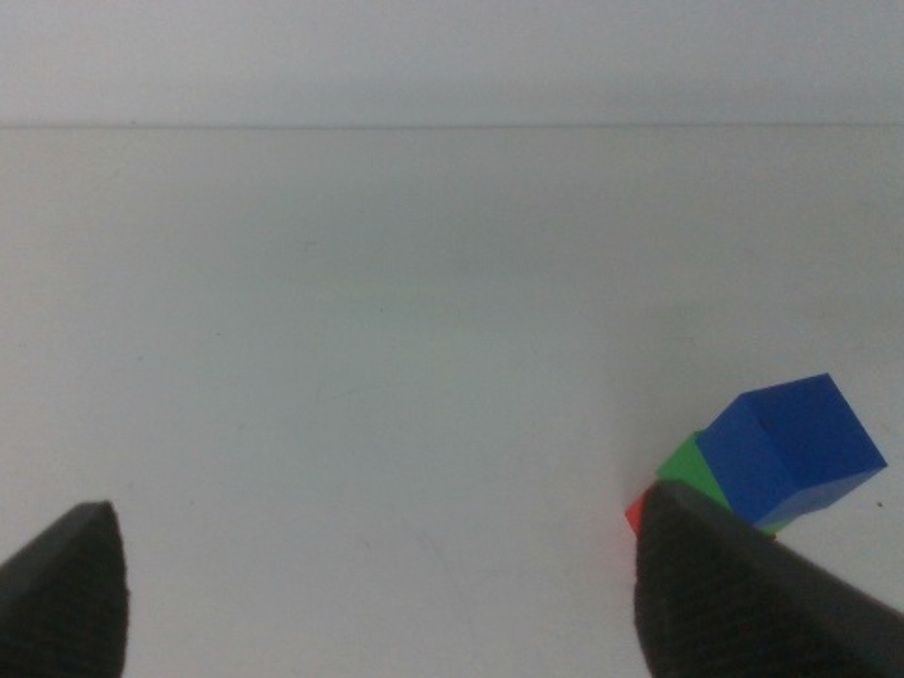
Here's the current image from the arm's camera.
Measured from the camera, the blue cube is 38.0 cm away.
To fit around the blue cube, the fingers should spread 6.9 cm.
